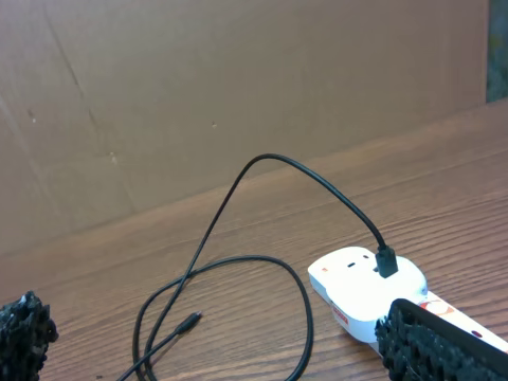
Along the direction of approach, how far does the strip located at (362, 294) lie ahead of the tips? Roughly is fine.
Close to 5 inches.
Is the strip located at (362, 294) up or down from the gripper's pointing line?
Move down.
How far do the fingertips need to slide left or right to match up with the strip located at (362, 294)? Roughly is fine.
Probably 4 inches to the right.
